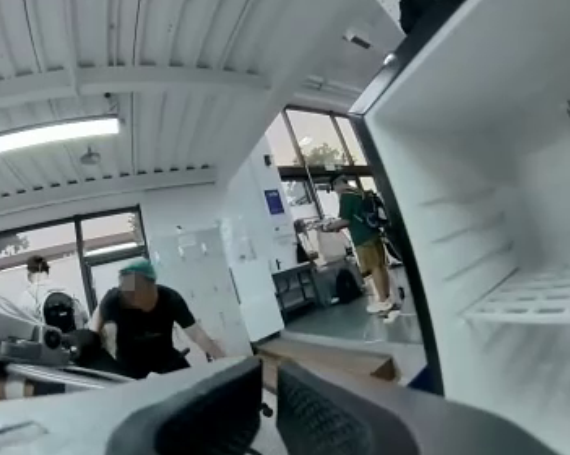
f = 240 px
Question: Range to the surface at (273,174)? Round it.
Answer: Its depth is about 168 in.

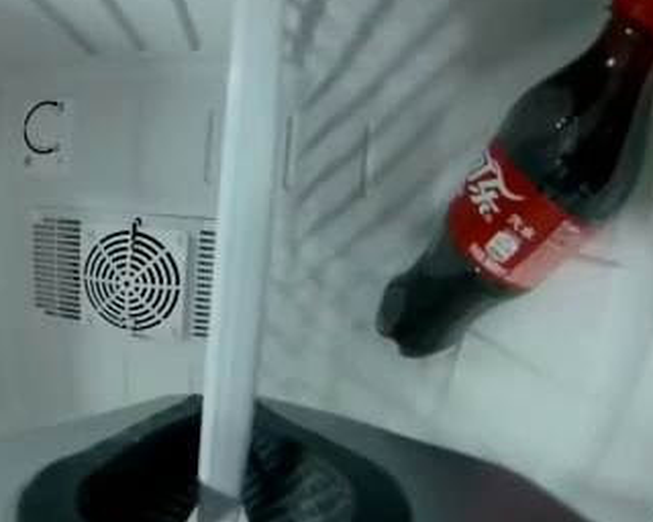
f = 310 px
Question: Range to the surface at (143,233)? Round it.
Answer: Its depth is about 8 in.

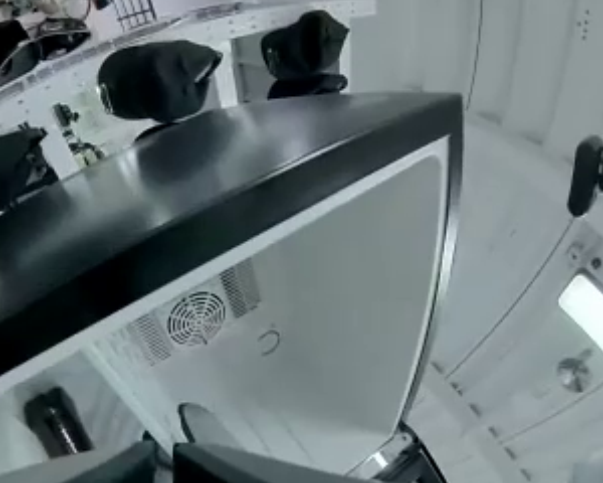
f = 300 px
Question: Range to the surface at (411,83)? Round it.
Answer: Its depth is about 75 in.

